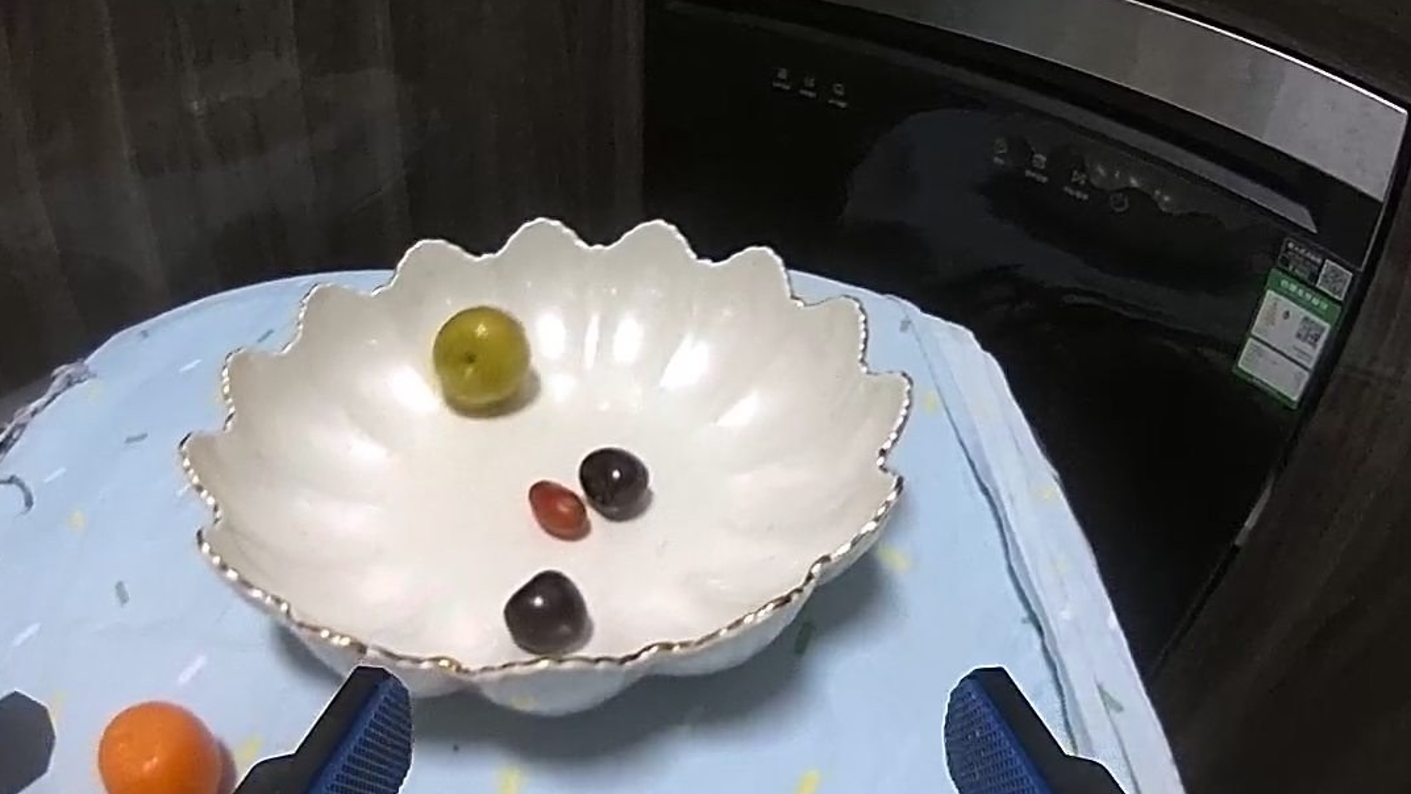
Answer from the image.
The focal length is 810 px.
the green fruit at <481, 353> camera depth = 37.0cm
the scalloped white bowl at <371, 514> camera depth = 33.5cm
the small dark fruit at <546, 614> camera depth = 27.2cm
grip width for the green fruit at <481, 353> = 4.6cm
